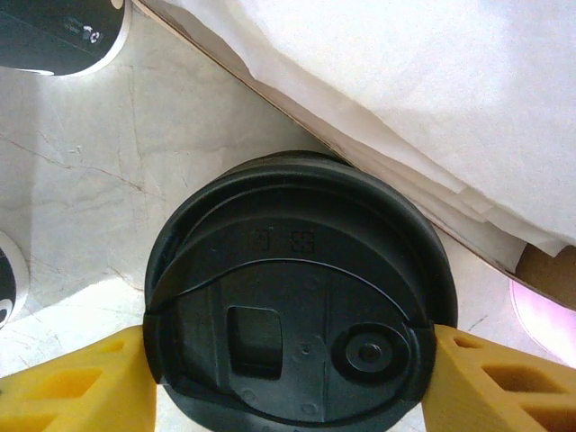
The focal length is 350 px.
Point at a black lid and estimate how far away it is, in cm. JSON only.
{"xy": [299, 281], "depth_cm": 8.5}
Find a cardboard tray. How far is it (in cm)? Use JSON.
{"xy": [551, 276], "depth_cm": 13.7}
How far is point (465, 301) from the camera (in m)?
0.19
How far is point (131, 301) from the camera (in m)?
0.19
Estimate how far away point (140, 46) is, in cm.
16.6
